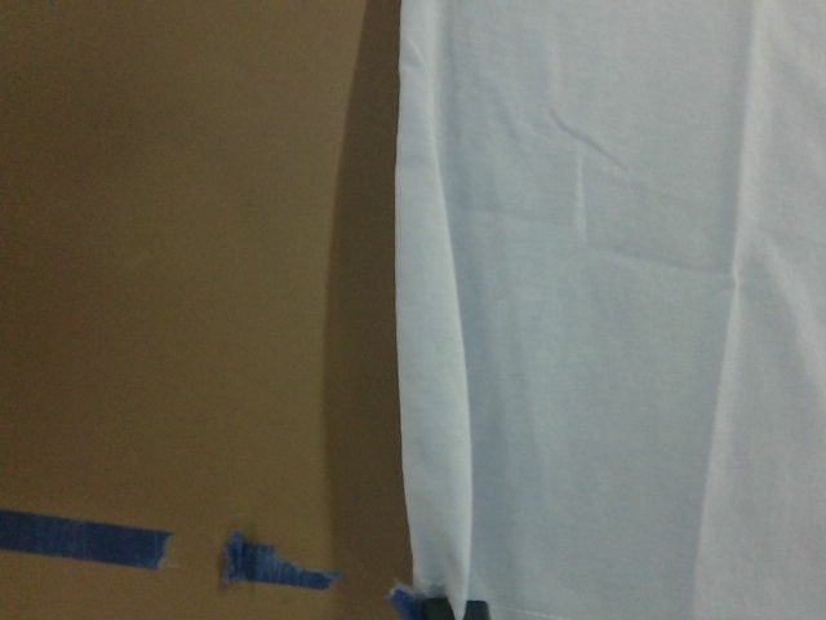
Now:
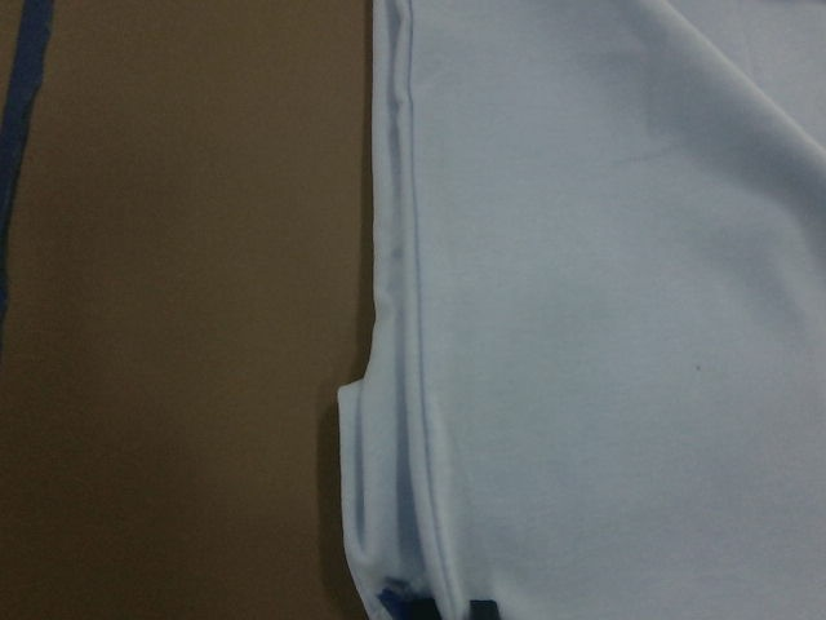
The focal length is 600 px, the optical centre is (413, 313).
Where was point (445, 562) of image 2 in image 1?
[412, 18]
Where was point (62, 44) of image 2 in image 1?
out of view
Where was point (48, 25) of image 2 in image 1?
out of view
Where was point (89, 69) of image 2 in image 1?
out of view
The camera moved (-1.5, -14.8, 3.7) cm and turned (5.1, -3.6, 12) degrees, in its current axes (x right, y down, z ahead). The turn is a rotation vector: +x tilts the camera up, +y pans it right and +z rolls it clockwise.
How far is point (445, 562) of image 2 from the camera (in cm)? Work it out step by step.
Match in image 1: (412, 18)
Lens distortion: small
Corrected for the turn = (412, 18) rotated by (-5.1, 3.6, -12) degrees = (395, 84)
Shift in y = 84 - 562 = -478 px
Pixels from centre = 84 - 313 = -229 px
Depth = (focal length × move down - pixels from centre × move ahead) / shift = (600 × (-14.8) - (-229) × 3.7) / (-478) = (-8880 - (-847.3)) / (-478) = -8032.7 / (-478) = 16.8 cm
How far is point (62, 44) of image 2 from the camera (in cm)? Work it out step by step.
Match in image 1: out of view, so can't triangulate
Depth by eye ≈ 19.9 cm
